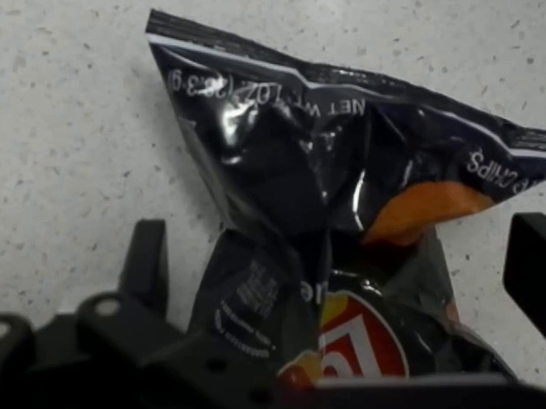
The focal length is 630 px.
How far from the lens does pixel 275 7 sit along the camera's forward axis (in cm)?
21.9

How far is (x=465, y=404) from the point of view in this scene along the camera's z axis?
3.59 inches

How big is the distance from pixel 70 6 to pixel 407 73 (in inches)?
4.79

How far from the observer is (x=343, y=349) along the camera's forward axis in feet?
0.645

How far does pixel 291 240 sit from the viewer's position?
0.162m

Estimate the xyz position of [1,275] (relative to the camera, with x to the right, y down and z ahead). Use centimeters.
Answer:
(-9.7, 2.5, 21.9)

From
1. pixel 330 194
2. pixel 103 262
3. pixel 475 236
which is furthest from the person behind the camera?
pixel 475 236

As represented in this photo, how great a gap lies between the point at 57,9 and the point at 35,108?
35 mm

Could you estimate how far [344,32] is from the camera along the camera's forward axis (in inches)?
8.86

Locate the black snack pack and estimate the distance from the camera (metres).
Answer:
[316,150], 0.163 metres

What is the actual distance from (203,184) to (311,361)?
0.078 metres

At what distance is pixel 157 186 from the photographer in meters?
0.223

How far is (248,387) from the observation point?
0.284 feet

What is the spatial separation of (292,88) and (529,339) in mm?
159

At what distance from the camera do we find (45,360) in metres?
0.106

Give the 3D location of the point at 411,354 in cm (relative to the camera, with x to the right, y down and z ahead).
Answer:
(4.1, 4.5, 19.8)

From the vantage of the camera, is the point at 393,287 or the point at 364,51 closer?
the point at 393,287

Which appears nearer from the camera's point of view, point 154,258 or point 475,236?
point 154,258
